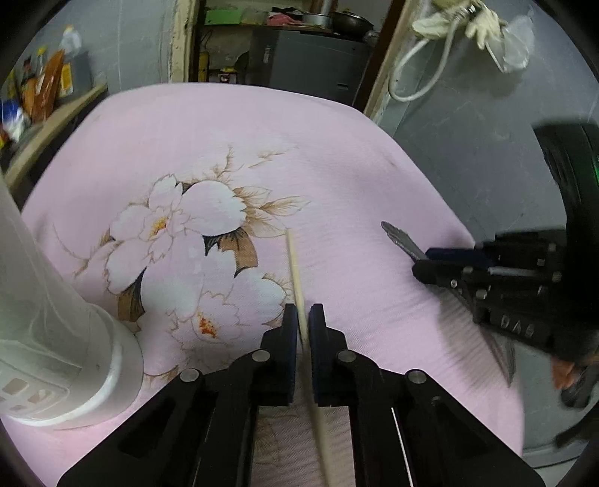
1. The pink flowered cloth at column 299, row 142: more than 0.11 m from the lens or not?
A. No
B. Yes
B.
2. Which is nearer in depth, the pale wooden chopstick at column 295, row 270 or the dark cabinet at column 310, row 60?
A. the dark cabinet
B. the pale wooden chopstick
B.
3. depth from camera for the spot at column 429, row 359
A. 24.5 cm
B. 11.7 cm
B.
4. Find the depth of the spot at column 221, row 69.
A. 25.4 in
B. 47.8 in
B.
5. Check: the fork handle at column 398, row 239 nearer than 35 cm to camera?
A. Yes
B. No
A.
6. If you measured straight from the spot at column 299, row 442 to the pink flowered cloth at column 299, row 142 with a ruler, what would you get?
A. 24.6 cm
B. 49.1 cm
A.
